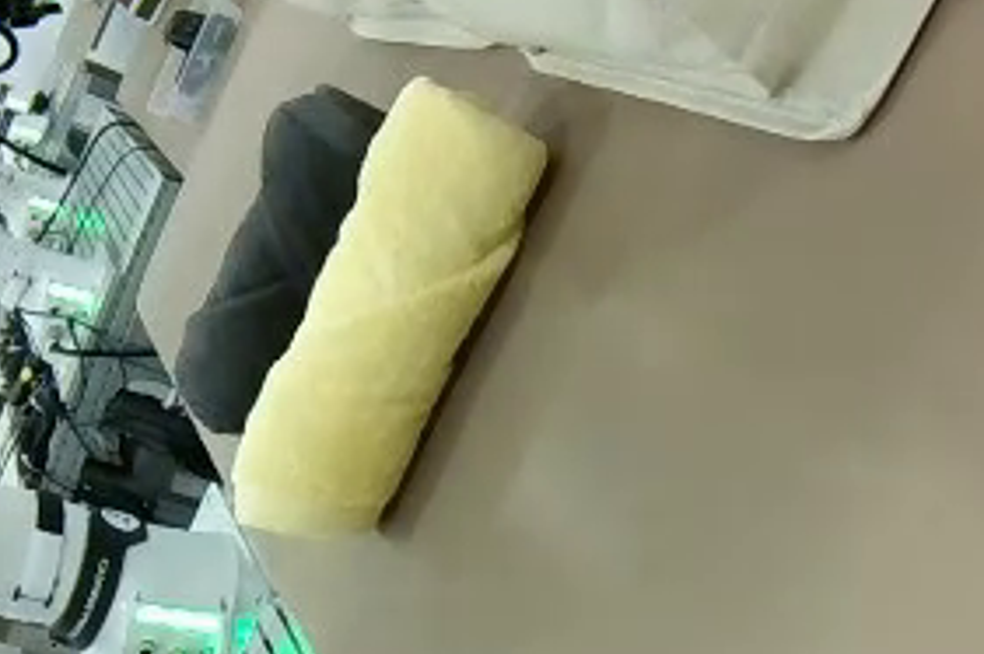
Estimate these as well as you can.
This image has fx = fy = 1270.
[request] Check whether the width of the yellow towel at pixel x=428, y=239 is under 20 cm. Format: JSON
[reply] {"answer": true}
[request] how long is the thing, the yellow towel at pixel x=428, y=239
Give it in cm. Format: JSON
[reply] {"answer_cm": 21.1}
